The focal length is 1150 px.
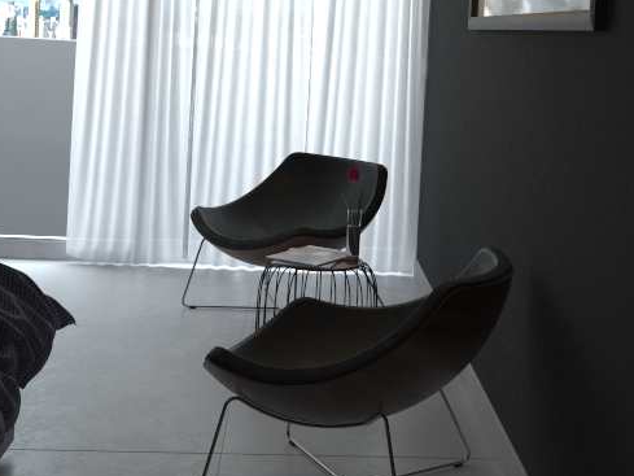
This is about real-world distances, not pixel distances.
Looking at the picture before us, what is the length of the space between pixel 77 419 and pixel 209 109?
2.52 meters

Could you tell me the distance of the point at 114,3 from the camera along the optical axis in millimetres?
6022

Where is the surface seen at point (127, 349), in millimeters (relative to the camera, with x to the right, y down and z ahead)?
(-737, 425, 4705)

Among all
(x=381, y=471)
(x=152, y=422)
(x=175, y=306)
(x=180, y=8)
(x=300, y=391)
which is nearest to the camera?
(x=300, y=391)

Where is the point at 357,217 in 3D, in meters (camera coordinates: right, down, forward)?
(0.15, -0.08, 4.29)

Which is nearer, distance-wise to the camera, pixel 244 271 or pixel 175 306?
pixel 175 306

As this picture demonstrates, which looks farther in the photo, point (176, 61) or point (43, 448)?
point (176, 61)

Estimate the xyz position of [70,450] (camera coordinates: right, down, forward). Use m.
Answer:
(-0.73, 0.62, 3.64)

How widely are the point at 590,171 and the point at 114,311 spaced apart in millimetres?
3061

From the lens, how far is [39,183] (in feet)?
20.6

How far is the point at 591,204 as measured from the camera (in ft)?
8.68

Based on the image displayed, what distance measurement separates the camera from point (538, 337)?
318 cm

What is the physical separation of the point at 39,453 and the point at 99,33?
9.68 ft

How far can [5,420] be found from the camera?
9.15ft

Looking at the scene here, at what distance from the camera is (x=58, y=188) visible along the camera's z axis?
629cm

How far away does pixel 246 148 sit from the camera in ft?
20.2

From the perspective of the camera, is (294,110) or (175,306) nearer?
(175,306)

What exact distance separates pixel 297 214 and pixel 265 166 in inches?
27.2

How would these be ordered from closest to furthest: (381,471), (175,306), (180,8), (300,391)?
(300,391), (381,471), (175,306), (180,8)

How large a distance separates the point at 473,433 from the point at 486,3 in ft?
5.05

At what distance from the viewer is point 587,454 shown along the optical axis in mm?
2645

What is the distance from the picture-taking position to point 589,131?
8.79 ft

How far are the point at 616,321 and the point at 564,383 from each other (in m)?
0.48
